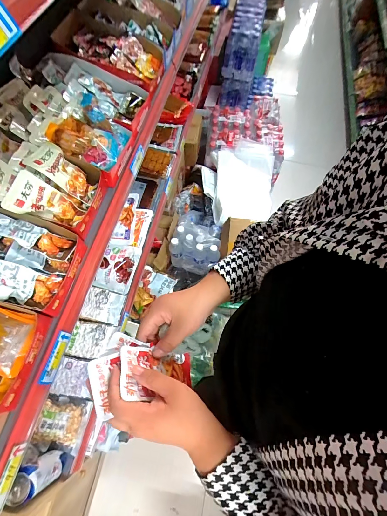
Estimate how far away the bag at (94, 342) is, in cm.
77.0
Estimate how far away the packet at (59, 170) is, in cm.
52.1
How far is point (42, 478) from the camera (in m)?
0.569
